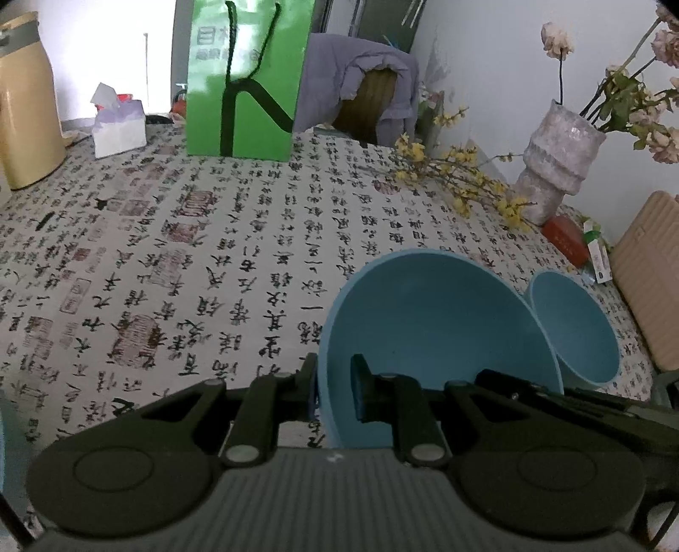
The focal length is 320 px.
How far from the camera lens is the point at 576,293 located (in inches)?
12.35

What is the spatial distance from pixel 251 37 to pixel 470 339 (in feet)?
1.50

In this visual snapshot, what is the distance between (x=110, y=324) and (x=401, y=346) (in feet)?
0.84

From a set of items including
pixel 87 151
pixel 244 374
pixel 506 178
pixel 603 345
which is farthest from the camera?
pixel 506 178

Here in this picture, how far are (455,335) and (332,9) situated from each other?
487.8 centimetres

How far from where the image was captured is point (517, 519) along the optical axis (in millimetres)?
34

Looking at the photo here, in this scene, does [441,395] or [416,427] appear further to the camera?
[441,395]

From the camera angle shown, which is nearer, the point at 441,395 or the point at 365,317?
the point at 441,395

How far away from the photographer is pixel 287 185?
0.45m

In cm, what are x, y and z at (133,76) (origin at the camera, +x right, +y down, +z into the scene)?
(-176.8, -179.8, 189.0)

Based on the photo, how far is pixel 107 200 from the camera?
351 mm

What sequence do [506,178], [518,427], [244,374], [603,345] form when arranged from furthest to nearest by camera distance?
1. [506,178]
2. [603,345]
3. [244,374]
4. [518,427]

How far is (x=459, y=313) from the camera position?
201 mm

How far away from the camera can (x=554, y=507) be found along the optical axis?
3.4 centimetres

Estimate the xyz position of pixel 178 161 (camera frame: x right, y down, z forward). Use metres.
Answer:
(-0.257, -0.198, 0.443)

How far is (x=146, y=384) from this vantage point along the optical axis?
0.712 ft

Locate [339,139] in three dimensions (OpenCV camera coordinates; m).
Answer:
(0.007, -0.292, 0.599)

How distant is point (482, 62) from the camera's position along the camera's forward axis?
50.82 inches

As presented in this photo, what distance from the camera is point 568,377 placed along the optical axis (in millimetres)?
226

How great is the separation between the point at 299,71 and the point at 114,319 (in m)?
0.40

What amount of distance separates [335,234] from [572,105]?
106.9 cm

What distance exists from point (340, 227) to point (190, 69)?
337mm

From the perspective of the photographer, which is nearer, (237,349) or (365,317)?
(365,317)
